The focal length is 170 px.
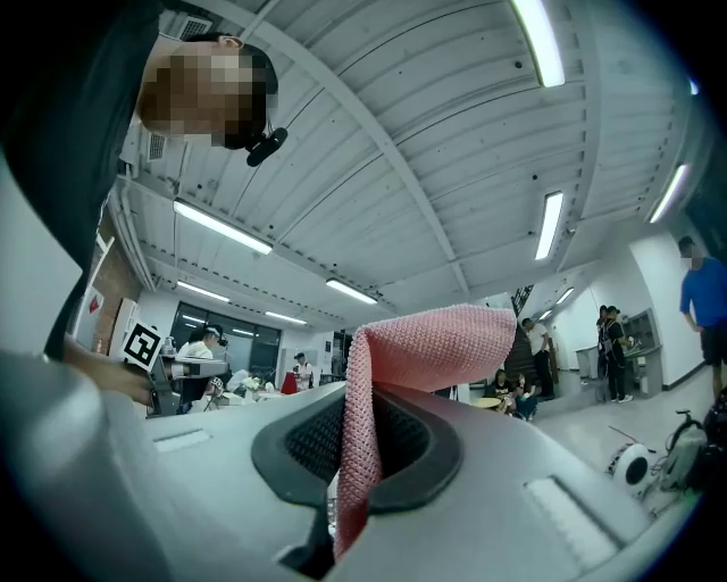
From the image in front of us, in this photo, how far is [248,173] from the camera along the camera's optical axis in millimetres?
1299

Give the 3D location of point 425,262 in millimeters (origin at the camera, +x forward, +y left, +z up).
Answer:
(2734, -1025, 544)

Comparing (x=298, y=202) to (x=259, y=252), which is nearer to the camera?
(x=298, y=202)

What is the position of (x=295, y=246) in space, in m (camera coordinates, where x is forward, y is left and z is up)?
(2.359, 0.991, 0.710)

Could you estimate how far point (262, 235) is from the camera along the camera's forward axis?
210.1 centimetres

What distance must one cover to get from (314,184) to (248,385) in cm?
204.7

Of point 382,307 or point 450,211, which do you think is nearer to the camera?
point 450,211

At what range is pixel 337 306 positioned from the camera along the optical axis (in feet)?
14.914

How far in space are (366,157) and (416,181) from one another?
49.2cm

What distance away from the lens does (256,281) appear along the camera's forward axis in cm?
324.6

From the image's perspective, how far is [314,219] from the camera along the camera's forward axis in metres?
1.946

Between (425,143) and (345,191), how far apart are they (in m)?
0.883

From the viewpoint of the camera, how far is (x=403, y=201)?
1.721m

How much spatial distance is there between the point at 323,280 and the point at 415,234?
1.664 meters

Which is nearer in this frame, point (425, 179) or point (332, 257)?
point (425, 179)

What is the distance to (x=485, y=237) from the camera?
82.11 inches

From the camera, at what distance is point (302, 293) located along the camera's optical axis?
380.2cm

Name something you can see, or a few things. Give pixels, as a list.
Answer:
- pink cloth (437, 335)
